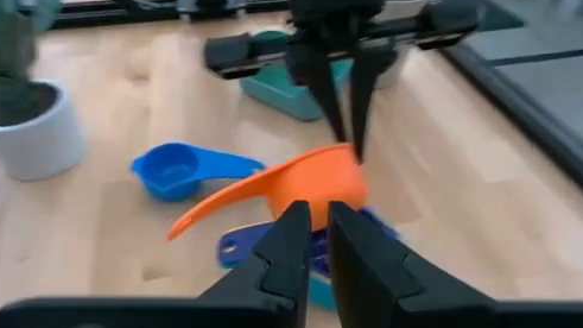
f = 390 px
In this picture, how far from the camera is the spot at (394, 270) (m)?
0.065 meters

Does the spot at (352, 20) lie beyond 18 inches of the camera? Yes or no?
No

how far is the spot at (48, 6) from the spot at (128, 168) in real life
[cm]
18.4 centimeters

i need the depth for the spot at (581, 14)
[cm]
289.5 centimeters

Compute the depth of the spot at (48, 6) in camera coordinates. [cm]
36.8 centimeters

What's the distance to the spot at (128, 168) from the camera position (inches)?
17.5 inches

